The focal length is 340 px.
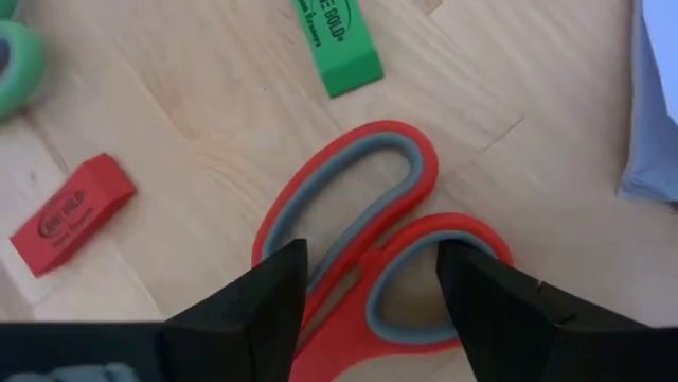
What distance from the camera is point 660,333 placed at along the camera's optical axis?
40mm

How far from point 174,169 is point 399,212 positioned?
7.5cm

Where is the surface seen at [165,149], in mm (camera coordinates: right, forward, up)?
(-58, 113, 14)

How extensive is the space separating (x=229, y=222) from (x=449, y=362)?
0.263 ft

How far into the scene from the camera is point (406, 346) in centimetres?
10.0

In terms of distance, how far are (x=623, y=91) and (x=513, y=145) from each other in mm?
30

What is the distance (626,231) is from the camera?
8.6 centimetres

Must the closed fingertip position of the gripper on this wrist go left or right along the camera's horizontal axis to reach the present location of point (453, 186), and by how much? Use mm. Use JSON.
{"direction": "right", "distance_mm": 22}

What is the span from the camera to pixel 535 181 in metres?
0.092

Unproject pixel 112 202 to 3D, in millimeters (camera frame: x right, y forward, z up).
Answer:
(-75, 112, -3)

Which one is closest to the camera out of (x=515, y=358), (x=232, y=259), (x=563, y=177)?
(x=515, y=358)

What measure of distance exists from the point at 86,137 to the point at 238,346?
105mm

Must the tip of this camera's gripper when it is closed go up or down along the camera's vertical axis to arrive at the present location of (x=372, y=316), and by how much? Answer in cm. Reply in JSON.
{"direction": "down", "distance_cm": 1.8}

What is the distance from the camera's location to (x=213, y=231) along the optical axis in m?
0.111

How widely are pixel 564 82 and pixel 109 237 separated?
0.490ft

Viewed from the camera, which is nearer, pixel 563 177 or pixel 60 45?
pixel 563 177

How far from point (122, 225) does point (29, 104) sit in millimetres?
55

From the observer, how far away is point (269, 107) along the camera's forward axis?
0.108 metres

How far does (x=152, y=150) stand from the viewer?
0.114 m

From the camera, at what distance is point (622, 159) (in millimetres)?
87

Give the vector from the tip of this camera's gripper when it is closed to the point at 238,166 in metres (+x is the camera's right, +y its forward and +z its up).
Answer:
(-0.043, 0.000, 0.027)

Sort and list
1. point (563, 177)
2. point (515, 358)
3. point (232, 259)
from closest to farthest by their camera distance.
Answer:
point (515, 358) < point (563, 177) < point (232, 259)

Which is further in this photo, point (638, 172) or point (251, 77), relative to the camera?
point (251, 77)

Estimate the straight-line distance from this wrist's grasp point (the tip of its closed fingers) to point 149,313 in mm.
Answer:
79

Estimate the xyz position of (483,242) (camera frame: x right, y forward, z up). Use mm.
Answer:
(39, 93, -14)

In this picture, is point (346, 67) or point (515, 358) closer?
point (515, 358)

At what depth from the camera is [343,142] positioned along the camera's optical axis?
102 millimetres
